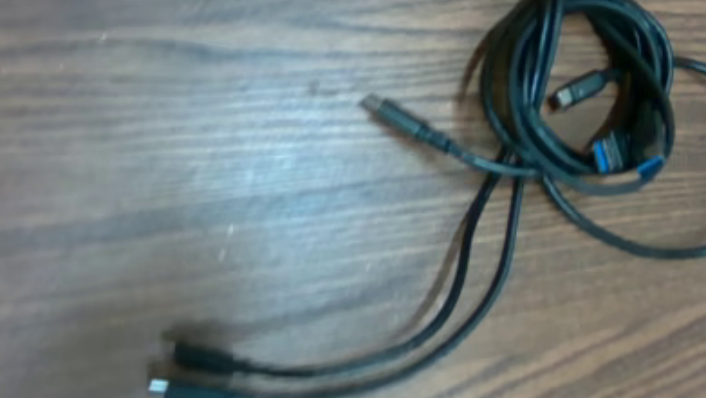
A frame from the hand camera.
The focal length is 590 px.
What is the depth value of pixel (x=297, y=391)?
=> Approx. 24.6 centimeters.
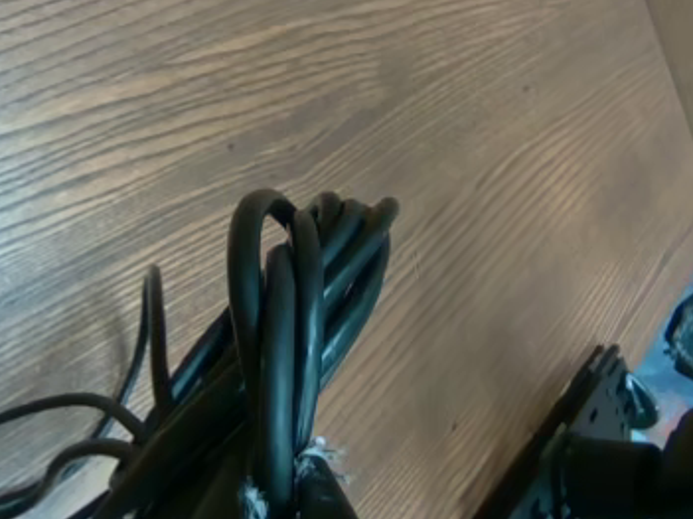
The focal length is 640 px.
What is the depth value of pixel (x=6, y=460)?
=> Approx. 26.5 centimeters.
